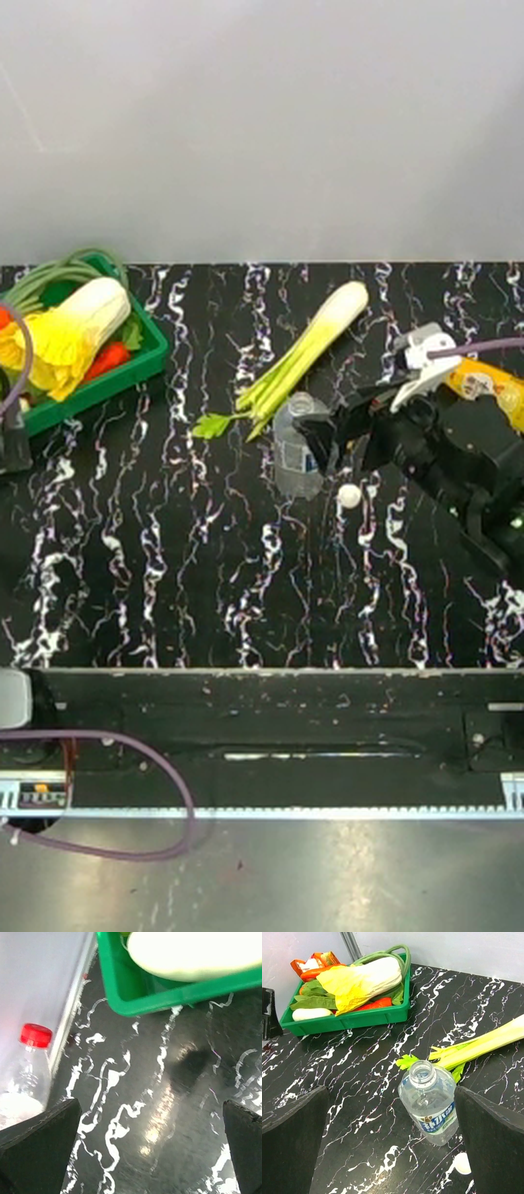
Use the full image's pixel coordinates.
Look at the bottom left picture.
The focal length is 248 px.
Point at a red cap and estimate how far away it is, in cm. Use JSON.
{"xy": [35, 1035], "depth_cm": 26.6}
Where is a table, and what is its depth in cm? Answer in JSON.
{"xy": [151, 1105], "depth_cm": 27.2}
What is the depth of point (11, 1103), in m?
0.292
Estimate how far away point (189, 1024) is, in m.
0.250
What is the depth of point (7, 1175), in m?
0.077
